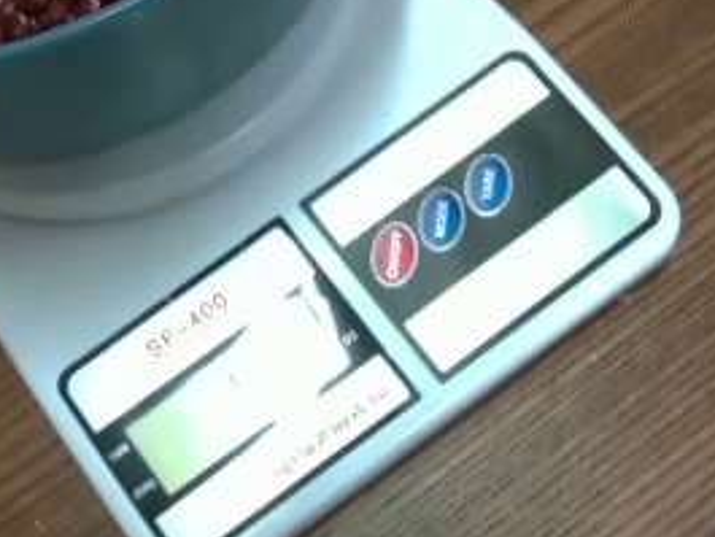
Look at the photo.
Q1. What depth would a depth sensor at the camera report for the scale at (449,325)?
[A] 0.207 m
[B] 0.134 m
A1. A

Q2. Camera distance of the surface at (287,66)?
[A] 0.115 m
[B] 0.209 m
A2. B

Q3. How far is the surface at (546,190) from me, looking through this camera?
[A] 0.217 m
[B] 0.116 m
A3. A

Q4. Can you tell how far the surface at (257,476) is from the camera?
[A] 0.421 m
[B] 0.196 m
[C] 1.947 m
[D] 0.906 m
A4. B

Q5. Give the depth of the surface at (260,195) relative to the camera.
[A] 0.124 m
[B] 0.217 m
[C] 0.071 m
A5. B

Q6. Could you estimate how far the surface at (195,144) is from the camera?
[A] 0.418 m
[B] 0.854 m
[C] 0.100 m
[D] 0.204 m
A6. D

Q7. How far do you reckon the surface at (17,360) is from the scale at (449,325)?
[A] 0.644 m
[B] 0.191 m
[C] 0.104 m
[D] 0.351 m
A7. C

